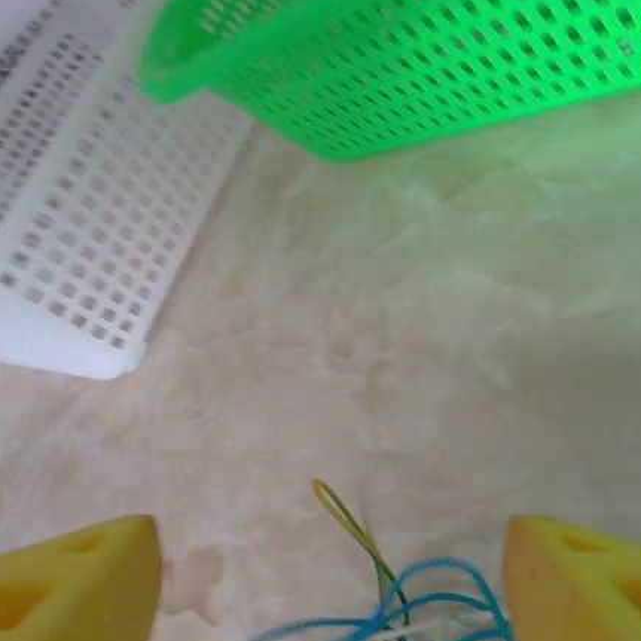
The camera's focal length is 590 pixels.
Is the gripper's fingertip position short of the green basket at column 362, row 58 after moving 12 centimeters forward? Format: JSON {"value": true}
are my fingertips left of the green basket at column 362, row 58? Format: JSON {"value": true}
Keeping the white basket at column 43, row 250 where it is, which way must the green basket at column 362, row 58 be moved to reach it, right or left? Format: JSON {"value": "left"}
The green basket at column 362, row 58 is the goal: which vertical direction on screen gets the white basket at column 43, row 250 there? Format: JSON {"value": "up"}
